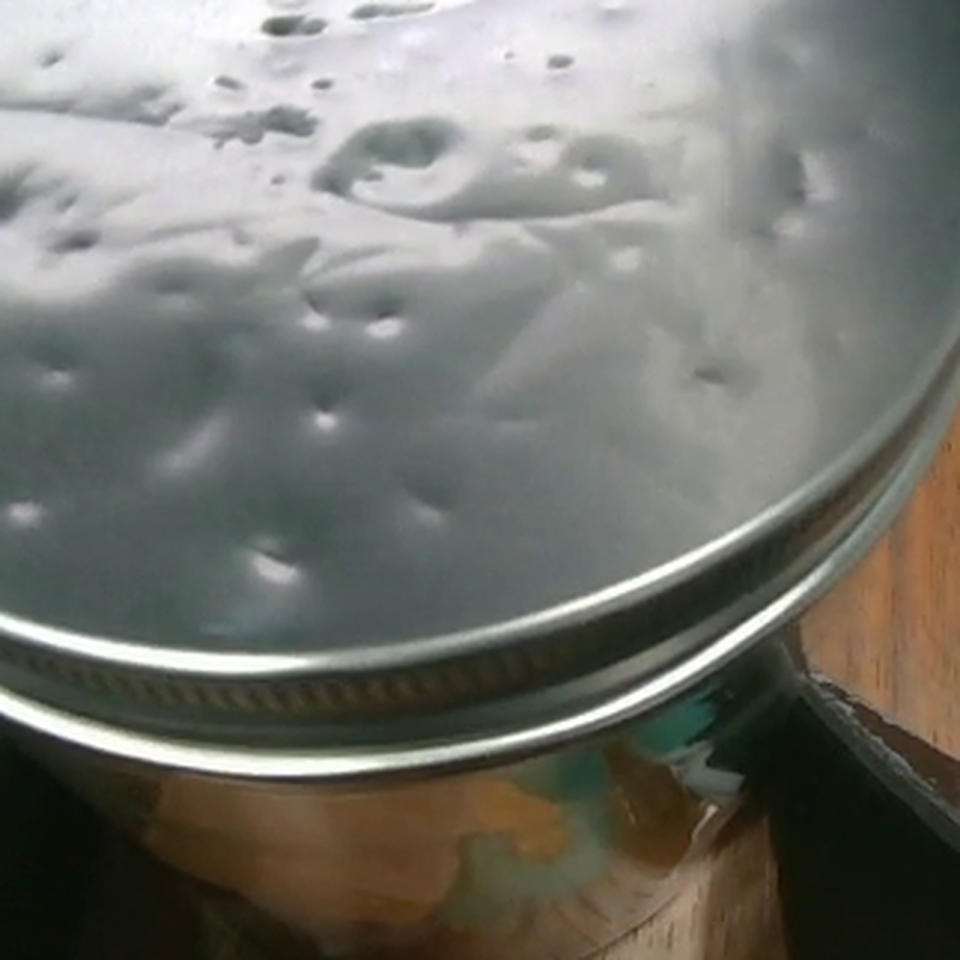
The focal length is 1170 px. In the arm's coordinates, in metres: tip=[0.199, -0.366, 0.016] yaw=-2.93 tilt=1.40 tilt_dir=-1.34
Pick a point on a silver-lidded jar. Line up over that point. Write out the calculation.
Silver-lidded jar: pixel (329, 269)
Spot straight below the gripper: (441, 693)
Gap right in the image ≈ 0.005 m (as if seen from straight overhead; perspective puts the point's pixel left of the landing spot)
Gap up in the image ≈ -0.012 m (as if seen from straight overhead; perspective puts the point's pixel above the landing spot)
Image right, in the arm's axes = (cos(yaw), sin(yaw)) = (cos(-2.93), sin(-2.93)) = (-0.978, -0.210)
Image up, in the arm's axes = (-sin(yaw), cos(yaw)) = (0.210, -0.978)
Move = gap right × image right + gap up × image up = 0.005 × (-0.978, -0.210) + (-0.012) × (0.210, -0.978) = (-0.007, 0.011) m
Goal = tip + move = (0.199, -0.366) + (-0.007, 0.011) = (0.192, -0.355) m
Distance to move = √((-0.007)² + 0.011²) = 0.013 m
Lined up already (within 0.02 m)? 0.013 < 0.02, so yes
